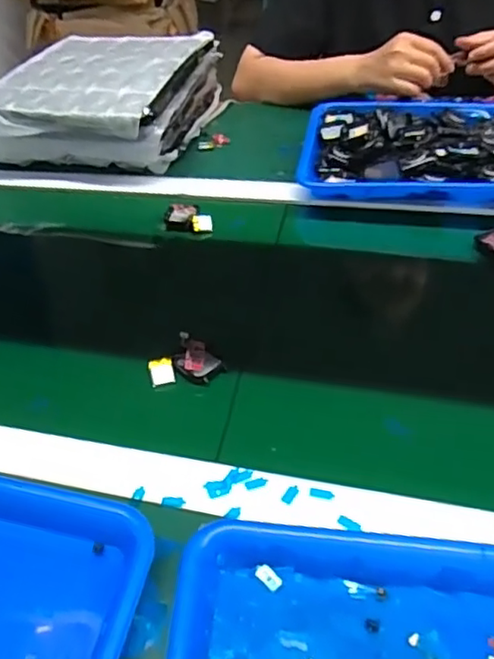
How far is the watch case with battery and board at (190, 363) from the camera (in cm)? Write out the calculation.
Endpoints: (147, 365), (224, 366)
Physical size ≈ 6.5 cm
Size in pixels = √((224 − 147)² + (366 − 365)²) = 77 px
Focal length ≈ 600 px
Depth = focal length × physical size ÷ size in pixels = 600 × 6.5 ÷ 77 = 50.6 cm
